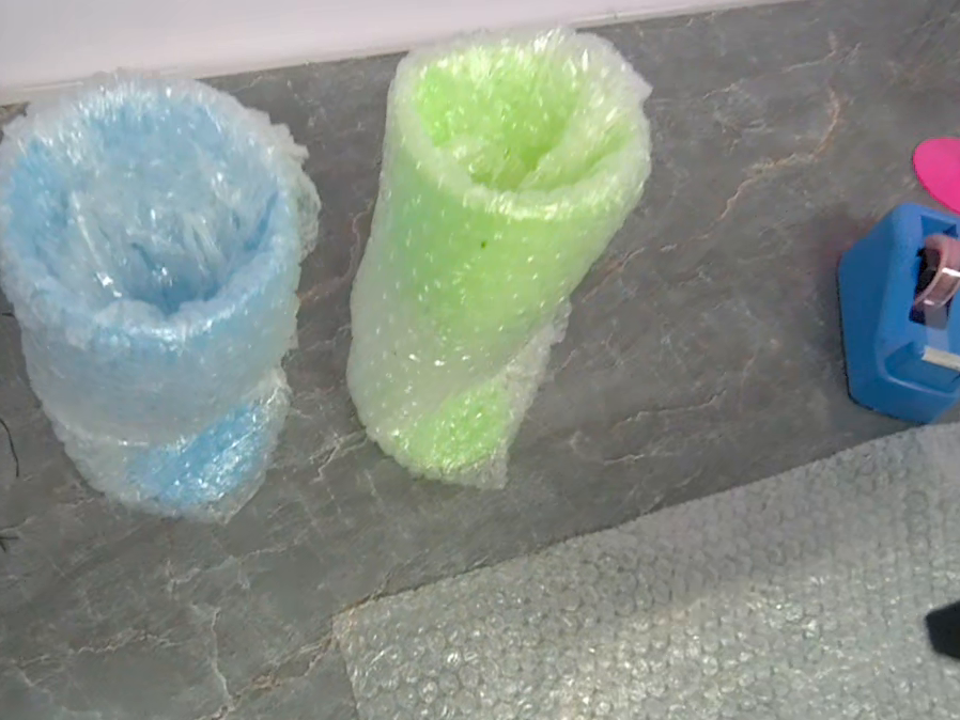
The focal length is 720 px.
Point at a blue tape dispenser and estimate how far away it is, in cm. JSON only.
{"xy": [913, 265], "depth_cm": 42.2}
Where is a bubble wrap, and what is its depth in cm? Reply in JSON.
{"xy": [514, 127], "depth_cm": 27.8}
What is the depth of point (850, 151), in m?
0.528
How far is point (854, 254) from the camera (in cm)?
46.2
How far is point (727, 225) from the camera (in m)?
0.482
